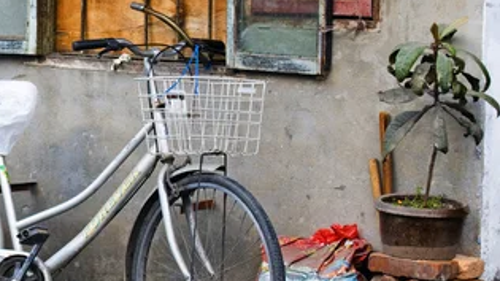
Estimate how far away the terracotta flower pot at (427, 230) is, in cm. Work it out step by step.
Opposite edges: (375, 209), (467, 209)
Actual size ≈ 39.5 cm
Size in the image = 467 - 375 = 92 px
Focal length ≈ 1780 px
Distance from the camera = focal length * actual size / size in the image = 1780 * 39.5 / 92 = 764.2 cm
